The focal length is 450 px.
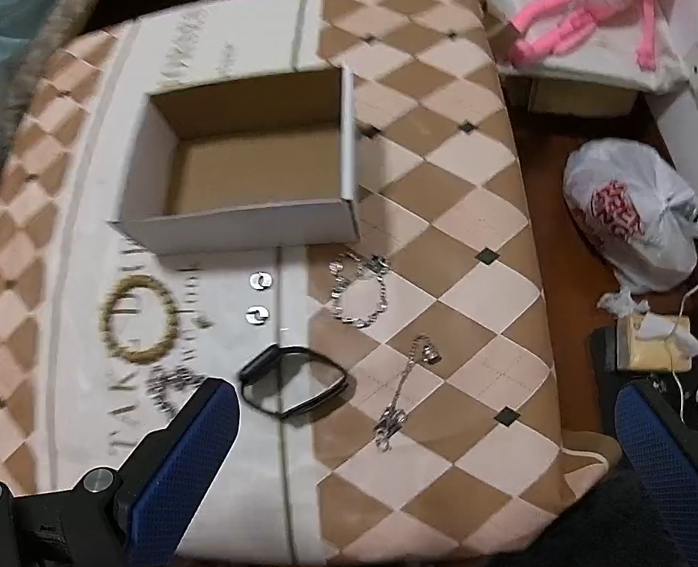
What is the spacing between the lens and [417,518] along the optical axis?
0.28 metres

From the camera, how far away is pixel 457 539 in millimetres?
276

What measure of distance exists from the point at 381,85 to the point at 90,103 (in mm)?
338

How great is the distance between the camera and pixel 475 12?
1.355 feet

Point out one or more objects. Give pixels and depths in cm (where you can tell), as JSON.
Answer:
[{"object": "tangled silver chain", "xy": [172, 386]}, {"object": "gold beaded bracelet", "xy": [139, 320]}, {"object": "silver link bracelet", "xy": [360, 295]}, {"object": "pink plush toy", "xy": [591, 4], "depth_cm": 65.6}, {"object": "thin silver pendant chain", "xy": [390, 422]}, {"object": "checkered tablecloth", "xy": [444, 210], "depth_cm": 34.6}]

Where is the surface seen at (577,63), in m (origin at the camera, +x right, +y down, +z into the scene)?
(0.400, -0.397, 0.668)

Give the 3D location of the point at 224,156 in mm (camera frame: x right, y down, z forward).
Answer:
(-114, -110, 383)

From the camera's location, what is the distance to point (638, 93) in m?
0.70

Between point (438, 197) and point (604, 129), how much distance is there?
71.6 cm

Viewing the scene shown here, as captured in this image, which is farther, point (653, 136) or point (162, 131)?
point (653, 136)

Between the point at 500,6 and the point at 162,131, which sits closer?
the point at 162,131

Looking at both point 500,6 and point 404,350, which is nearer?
point 404,350

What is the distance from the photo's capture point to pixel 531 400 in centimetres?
29.6

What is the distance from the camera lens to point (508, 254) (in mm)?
329

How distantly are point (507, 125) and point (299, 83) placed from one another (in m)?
0.18

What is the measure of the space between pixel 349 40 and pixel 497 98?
163 mm

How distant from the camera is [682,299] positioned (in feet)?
2.30

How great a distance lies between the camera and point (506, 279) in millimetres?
324
